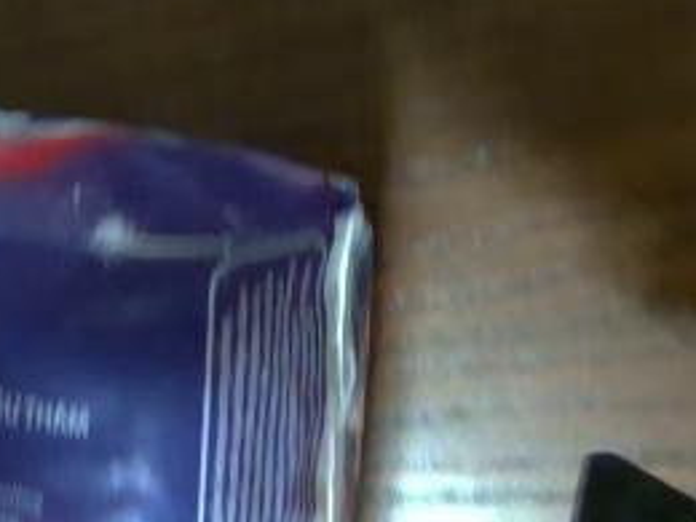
**Where along the depth axis is the surface at (617,49), counting from the camera (inches)? Round it. Format: JSON**
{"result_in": 5}

**How far is the surface at (194,317) from where the picture was taken (inches)? Round it. Format: JSON**
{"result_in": 3}

**distance from camera to the surface at (469,247) (inches)? Round it. Format: JSON**
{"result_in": 5}

**Who's farther from the camera here, the surface at (196,357) or the surface at (330,70)? Format: JSON**
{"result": "surface at (330,70)"}

**Tell me the distance from the camera to the surface at (167,322). Use inches. Round it. Format: JSON**
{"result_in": 3}

**Measure the surface at (617,49) to the surface at (194,317), straight line. Use inches. Round it. Format: JSON**
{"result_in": 3}

**Please compute the straight-line distance between the surface at (220,325) and the surface at (330,70). Use inches. Round it. Format: JSON**
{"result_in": 2}

